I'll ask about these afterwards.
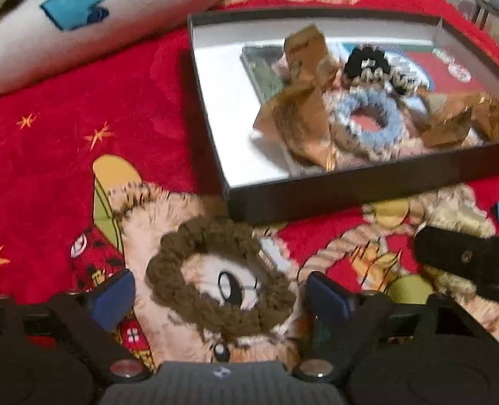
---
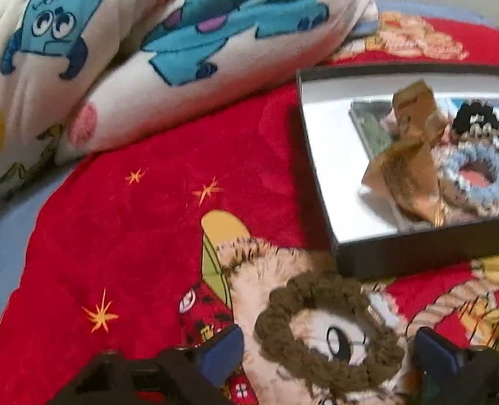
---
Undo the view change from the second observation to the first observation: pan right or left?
left
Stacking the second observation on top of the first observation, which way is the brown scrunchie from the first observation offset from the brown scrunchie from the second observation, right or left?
left
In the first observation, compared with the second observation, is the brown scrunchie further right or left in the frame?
left
